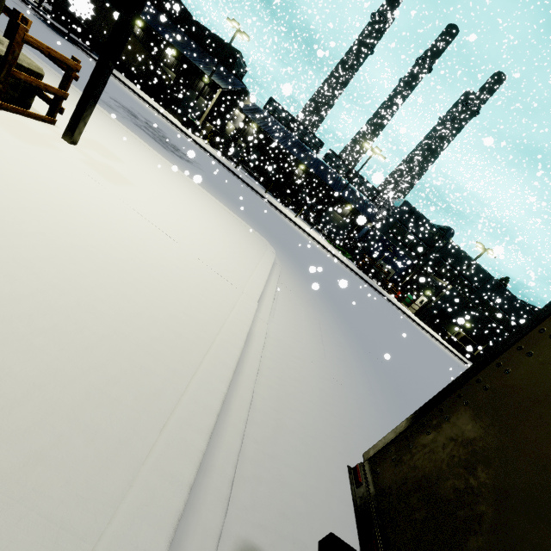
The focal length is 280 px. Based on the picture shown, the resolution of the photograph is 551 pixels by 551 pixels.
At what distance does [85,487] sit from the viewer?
151 centimetres

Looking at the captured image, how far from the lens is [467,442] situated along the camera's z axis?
1.22m

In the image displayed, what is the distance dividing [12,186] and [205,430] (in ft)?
11.1

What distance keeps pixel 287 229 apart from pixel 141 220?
48.8 ft

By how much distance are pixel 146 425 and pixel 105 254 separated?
6.88 ft

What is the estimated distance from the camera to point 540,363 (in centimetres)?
119

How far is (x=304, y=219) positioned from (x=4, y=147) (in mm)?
36342

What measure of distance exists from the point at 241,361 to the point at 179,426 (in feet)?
5.14

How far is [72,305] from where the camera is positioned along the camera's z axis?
2.38 metres

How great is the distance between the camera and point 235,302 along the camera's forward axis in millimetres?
4469

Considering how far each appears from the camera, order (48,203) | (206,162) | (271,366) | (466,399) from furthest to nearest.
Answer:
(206,162) > (271,366) > (48,203) > (466,399)

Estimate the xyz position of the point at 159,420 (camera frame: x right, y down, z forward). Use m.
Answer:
(-0.87, 1.09, 2.08)

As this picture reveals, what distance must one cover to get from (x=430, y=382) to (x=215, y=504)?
36.1 ft

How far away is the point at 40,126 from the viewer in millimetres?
4867

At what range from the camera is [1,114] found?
169 inches

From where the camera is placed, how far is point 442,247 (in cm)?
3541

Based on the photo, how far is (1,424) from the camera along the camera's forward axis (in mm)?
1486

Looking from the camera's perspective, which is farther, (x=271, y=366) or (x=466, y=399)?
(x=271, y=366)

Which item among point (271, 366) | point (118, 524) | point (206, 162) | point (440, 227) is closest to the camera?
point (118, 524)

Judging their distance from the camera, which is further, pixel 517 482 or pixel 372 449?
pixel 372 449

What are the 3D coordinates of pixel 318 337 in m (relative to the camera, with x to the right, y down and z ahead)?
(1.00, 1.46, 6.46)

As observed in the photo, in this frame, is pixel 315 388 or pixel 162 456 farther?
pixel 315 388

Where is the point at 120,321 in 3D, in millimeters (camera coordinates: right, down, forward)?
(-1461, 433, 2590)
